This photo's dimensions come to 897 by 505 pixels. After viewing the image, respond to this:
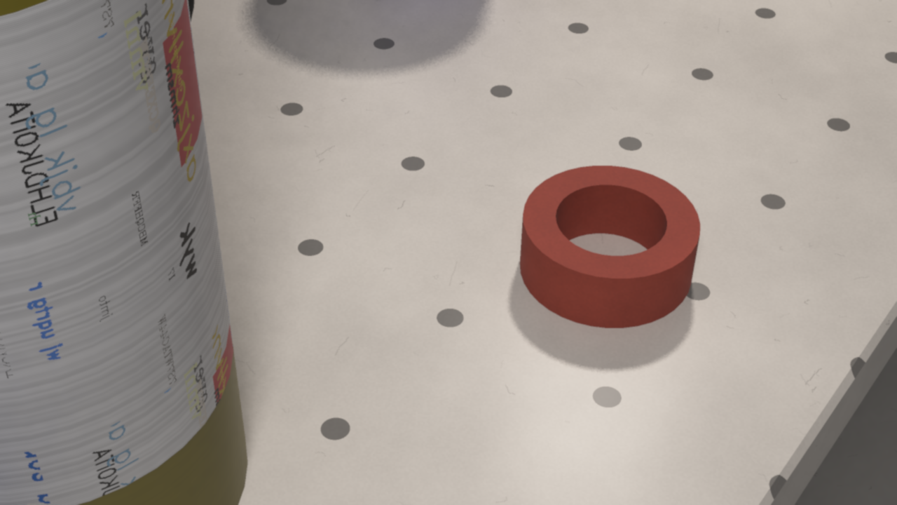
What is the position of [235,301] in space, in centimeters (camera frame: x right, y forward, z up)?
(-6.1, 38.5, -1.4)

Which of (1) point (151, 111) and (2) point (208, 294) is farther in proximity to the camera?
(2) point (208, 294)

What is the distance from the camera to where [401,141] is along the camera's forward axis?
1.457 ft

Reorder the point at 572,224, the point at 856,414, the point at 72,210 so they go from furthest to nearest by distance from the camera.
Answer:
the point at 856,414
the point at 572,224
the point at 72,210

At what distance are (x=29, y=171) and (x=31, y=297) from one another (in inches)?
1.07

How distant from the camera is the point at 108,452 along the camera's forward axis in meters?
0.275

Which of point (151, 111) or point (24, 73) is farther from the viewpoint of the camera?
point (151, 111)

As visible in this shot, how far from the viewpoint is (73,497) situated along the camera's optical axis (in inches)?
10.93

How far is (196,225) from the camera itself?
270mm

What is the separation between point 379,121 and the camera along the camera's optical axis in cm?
45.2

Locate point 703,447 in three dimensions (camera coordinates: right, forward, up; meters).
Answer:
(0.066, 0.346, -0.050)

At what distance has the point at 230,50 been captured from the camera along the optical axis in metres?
0.484

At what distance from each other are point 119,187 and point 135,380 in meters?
0.047

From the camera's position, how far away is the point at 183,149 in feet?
0.840

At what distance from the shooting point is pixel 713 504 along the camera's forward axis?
1.088ft

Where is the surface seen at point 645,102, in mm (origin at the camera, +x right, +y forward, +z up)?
(68, 463, 52)

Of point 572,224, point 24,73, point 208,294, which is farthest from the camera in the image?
point 572,224

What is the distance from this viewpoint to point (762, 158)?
17.29 inches

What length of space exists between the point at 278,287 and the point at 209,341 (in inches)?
3.97

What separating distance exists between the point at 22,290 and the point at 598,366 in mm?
175

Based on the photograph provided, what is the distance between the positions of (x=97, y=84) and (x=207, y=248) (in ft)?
0.198

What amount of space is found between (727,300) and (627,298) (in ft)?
0.117
